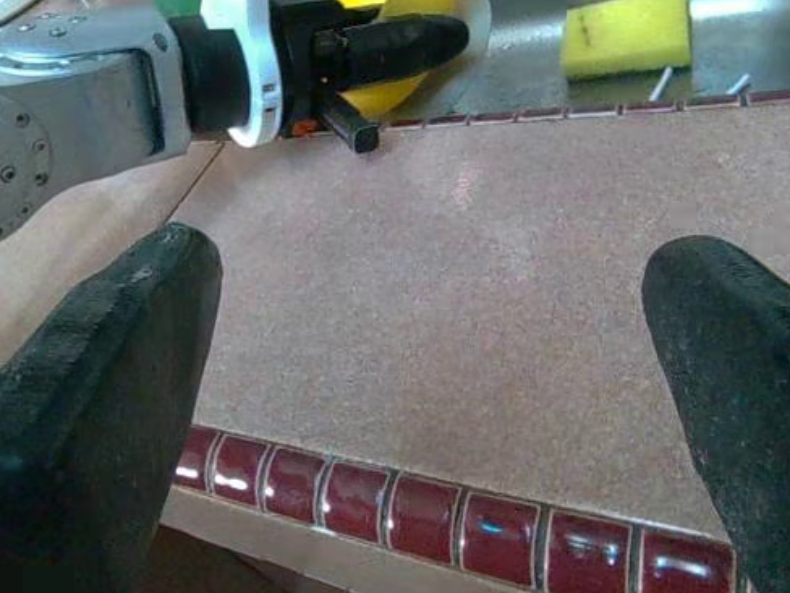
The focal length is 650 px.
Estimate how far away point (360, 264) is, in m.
0.226
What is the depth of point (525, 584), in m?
0.143
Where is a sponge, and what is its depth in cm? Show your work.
Pixel: (638, 33)
Opposite edges: (562, 41), (688, 25)
Apparent span = √((688 - 562)² + (41 - 25)²) = 127 px
True span ≈ 9.2 cm
Distance = focal length · true span / apparent span = 650 · 9.2 / 127 = 47.1 cm
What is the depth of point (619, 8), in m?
0.514
